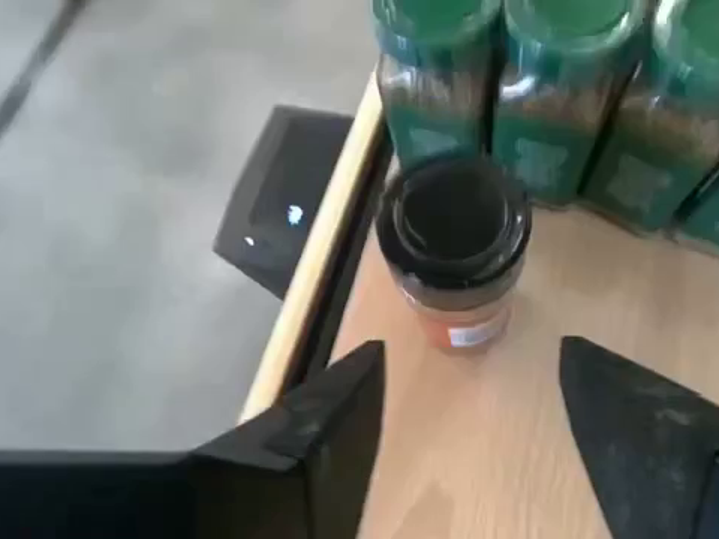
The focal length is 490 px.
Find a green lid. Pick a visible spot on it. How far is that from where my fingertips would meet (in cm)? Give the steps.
Where the fingertips would meet: pixel (475, 357), depth: about 11.0 cm
Green lid: pixel (432, 30), depth: about 15.3 cm
Ahead = object depth - fingertip depth = 15.3 - 11.0 = 4.3 cm
Right of the fingertips: about -1.0 cm
Down from the fingertips: about -9.6 cm
Total distance = sqrt(ahead^2 + right^2 + down^2) = sqrt(4.3^2 + (-1.0)^2 + (-9.6)^2) = 10.6 cm
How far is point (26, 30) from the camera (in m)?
1.550
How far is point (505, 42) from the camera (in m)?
0.163
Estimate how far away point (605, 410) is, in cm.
8.3
